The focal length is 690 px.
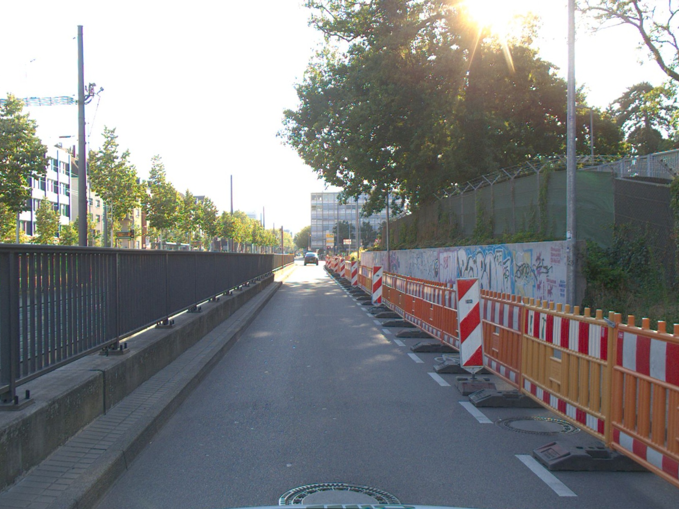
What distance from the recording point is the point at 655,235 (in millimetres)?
12977

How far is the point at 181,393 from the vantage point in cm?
702

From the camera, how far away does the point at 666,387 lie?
4.63 meters

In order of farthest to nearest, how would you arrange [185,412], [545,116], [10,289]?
1. [545,116]
2. [185,412]
3. [10,289]

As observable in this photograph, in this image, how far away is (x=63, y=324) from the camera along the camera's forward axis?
5.25m

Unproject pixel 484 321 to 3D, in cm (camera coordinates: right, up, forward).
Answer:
(176, -78, 835)

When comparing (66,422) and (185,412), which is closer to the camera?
(66,422)

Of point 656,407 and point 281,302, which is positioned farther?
point 281,302

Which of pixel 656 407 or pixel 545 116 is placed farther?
pixel 545 116

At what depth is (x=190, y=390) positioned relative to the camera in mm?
7391

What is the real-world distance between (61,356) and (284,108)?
42.4 m

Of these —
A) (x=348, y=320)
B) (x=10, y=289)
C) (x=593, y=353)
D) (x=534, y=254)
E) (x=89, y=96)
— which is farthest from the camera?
(x=89, y=96)

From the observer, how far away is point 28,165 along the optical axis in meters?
20.0

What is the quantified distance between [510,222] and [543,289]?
27.0ft

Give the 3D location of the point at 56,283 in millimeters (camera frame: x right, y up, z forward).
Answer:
(-2159, -211, 5178)

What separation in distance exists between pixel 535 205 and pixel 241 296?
8812 millimetres

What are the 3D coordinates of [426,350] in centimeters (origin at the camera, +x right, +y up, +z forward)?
(146, -154, 1160)

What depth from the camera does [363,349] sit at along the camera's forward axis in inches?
464

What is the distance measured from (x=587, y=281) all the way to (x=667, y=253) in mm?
1869

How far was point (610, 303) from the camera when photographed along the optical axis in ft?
40.6

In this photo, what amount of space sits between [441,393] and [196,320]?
4.27 m

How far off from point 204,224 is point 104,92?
33471 millimetres

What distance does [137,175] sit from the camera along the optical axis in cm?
3097
